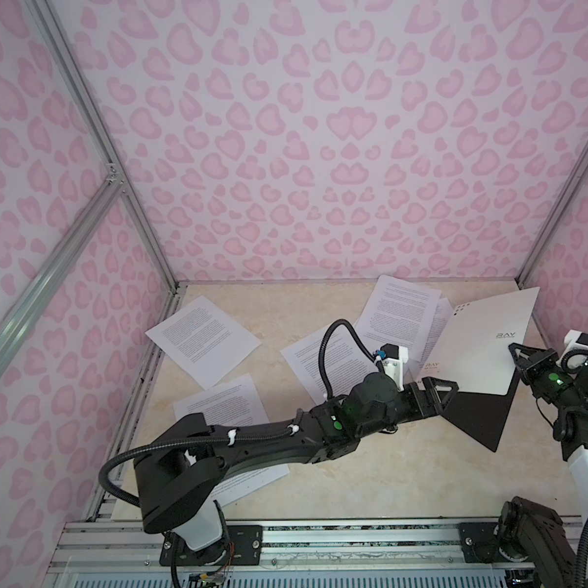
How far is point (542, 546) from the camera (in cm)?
57.0
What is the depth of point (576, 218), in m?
1.016
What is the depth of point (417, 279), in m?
1.260
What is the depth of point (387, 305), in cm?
117.1
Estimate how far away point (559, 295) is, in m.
1.093
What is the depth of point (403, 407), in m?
0.647
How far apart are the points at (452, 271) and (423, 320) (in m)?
0.246
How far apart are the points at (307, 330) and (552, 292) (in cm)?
76.3
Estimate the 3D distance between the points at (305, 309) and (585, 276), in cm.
79.4
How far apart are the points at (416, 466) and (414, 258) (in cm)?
65.2
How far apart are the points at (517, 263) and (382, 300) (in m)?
0.472
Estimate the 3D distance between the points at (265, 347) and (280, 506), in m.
0.426
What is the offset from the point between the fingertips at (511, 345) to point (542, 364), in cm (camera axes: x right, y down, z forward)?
0.7, 2.7, -10.1
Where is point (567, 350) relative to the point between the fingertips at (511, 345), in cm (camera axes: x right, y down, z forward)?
5.9, 0.1, -9.2
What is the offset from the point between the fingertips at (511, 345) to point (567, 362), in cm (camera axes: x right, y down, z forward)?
4.1, 2.1, -11.8
